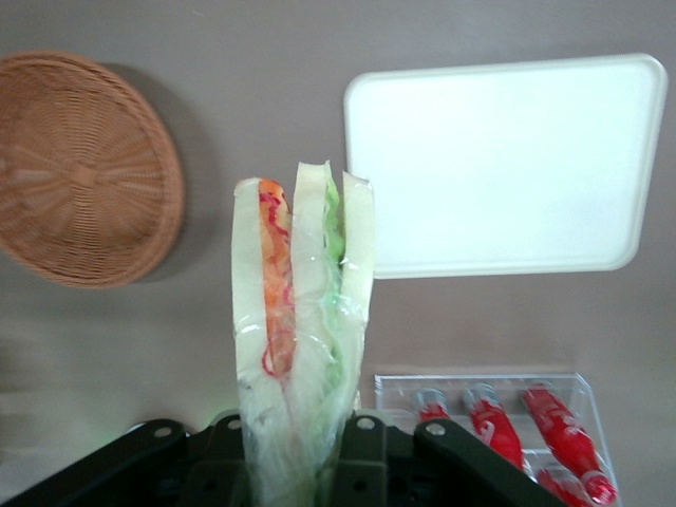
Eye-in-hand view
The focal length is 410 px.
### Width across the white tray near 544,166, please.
35.9 cm

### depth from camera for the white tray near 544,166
52.6 cm

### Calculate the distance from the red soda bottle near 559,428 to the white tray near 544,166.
34.8 cm

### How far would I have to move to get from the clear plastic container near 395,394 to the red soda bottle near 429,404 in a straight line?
5.4 cm

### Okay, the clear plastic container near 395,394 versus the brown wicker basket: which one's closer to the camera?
the brown wicker basket

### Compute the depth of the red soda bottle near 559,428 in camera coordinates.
54.4 cm

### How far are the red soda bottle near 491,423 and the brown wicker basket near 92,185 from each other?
64.1 cm

